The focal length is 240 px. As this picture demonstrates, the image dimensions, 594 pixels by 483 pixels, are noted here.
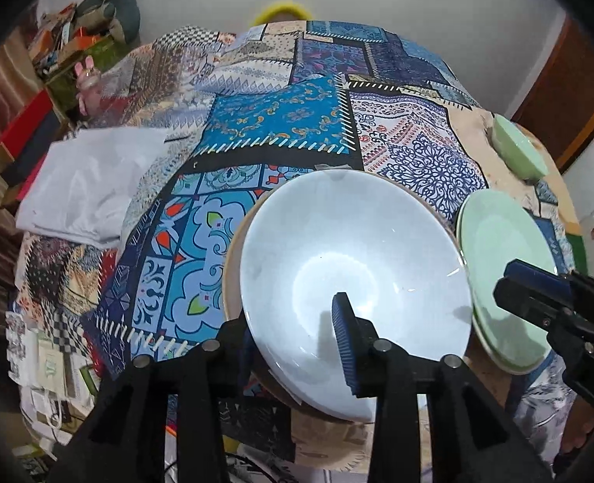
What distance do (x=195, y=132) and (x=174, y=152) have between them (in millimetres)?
52

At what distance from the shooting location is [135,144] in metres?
0.374

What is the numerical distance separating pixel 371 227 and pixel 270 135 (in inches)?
5.95

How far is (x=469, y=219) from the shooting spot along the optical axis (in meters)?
0.171

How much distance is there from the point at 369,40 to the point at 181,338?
0.833m

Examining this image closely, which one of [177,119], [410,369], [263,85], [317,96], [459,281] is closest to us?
[410,369]

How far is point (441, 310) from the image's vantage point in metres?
0.135

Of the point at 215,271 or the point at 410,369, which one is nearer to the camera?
the point at 410,369

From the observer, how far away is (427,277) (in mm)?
145

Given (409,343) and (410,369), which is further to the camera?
(409,343)

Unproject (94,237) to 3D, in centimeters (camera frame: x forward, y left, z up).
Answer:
(34.1, 39.4, 0.7)

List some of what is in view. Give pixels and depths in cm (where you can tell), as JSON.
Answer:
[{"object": "mint green plate", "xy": [504, 235], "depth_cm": 18.5}, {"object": "green bowl", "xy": [518, 148]}, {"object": "white folded bag", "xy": [93, 183]}, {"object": "pale white-blue deep plate", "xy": [357, 253], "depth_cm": 15.8}, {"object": "brown-rimmed plate", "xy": [227, 284], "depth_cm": 11.4}]

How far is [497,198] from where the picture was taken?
0.626 feet

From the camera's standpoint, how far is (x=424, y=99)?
28.4cm

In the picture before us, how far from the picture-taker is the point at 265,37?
1.667 ft

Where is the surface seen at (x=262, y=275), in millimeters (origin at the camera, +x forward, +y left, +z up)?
(121, 18, -17)

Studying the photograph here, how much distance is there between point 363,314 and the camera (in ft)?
0.486

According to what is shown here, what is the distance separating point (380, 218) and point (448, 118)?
0.940 ft
